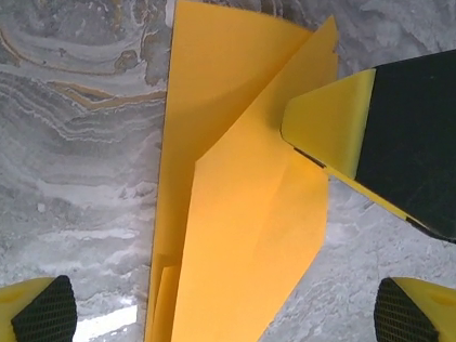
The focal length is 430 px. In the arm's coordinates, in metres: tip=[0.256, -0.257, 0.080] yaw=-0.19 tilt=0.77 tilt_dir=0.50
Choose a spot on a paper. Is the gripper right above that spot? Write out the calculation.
Paper: at (243, 202)
Where the gripper would land: (109, 245)
Offset right in the image ≈ 0.050 m
Offset up in the image ≈ 0.012 m
Image right, in the arm's axes = (cos(yaw), sin(yaw)) = (cos(-0.19), sin(-0.19)) = (0.982, -0.189)
Image up, in the arm's axes = (-sin(yaw), cos(yaw)) = (0.189, 0.982)
Move = offset right × image right + offset up × image up = 0.050 × (0.982, -0.189) + 0.012 × (0.189, 0.982) = (0.051, 0.002) m
Target = tip + move = (0.256, -0.257) + (0.051, 0.002) = (0.307, -0.255) m
Length of the move = √(0.051² + 0.002²) = 0.051 m
Lined up (within 0.02 m)? 0.051 ≥ 0.02, so no
